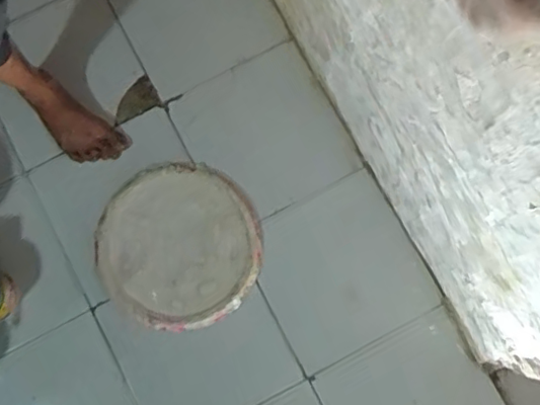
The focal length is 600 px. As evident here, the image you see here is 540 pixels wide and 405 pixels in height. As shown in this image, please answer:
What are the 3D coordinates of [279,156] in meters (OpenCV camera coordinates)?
(0.018, -0.093, 1.219)

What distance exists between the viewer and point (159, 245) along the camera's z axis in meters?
1.148

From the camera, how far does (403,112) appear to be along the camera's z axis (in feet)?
2.765

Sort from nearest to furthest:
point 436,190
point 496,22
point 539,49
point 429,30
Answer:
point 496,22 < point 539,49 < point 429,30 < point 436,190

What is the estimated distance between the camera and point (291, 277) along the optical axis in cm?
116.4

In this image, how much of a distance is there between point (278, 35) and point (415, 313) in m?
0.626

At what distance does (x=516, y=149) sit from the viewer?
0.600 m

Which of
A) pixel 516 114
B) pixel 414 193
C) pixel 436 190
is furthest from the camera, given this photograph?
pixel 414 193

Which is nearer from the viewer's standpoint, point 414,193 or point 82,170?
point 414,193

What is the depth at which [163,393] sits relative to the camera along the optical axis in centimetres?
110.3

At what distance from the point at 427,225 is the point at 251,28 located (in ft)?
1.833

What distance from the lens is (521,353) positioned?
35.64 inches

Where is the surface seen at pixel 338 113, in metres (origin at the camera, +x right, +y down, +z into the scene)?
(0.135, -0.173, 1.187)

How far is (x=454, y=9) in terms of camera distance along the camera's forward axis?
582 mm

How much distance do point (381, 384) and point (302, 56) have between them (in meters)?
0.662

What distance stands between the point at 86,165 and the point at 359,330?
2.019ft

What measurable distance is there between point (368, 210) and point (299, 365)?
327 mm

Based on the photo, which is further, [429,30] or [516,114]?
[429,30]

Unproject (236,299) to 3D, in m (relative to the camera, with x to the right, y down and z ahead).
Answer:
(-0.062, 0.180, 1.127)

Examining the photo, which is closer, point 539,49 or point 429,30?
point 539,49

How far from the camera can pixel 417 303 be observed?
1.161 m

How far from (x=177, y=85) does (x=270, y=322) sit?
509 mm

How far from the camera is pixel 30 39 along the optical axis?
45.74 inches
